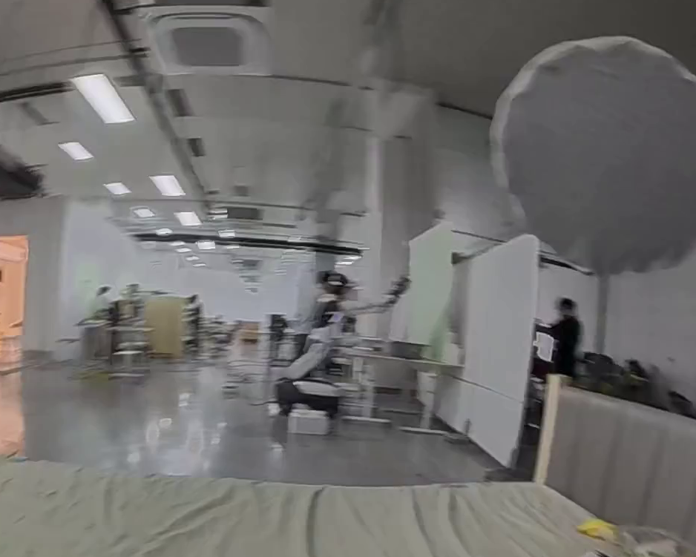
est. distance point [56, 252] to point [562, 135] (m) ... 6.86
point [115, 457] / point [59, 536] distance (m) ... 1.88
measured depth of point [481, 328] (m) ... 3.81
